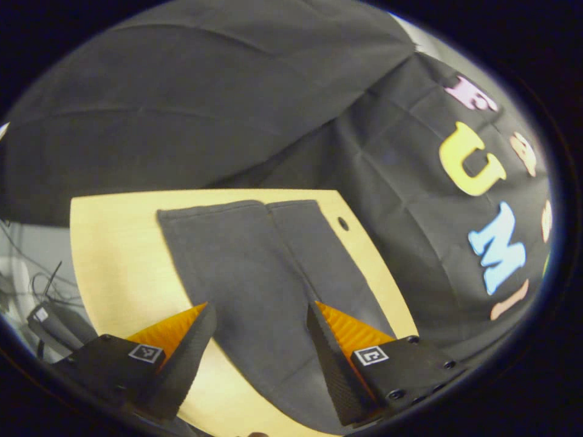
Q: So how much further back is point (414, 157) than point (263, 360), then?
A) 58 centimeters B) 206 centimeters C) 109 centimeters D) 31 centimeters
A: A
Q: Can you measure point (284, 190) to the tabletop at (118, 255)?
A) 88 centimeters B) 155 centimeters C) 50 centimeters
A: C
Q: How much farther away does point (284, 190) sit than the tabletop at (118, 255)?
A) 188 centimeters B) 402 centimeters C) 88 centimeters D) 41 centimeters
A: D
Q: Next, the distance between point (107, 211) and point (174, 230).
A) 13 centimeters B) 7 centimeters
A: A
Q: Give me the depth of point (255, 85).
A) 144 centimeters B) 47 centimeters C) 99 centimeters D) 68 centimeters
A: D
